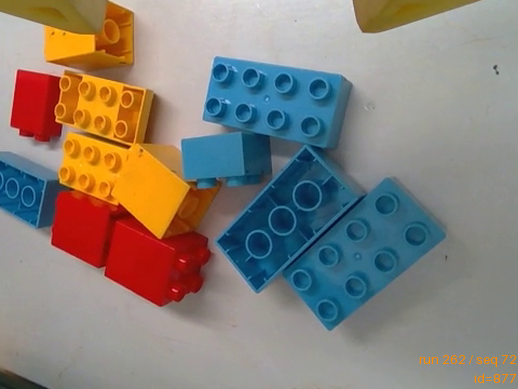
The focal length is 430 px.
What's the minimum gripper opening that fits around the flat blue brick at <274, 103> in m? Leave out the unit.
0.03

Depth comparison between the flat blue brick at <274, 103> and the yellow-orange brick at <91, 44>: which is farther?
yellow-orange brick

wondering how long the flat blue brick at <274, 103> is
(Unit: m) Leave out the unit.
0.07

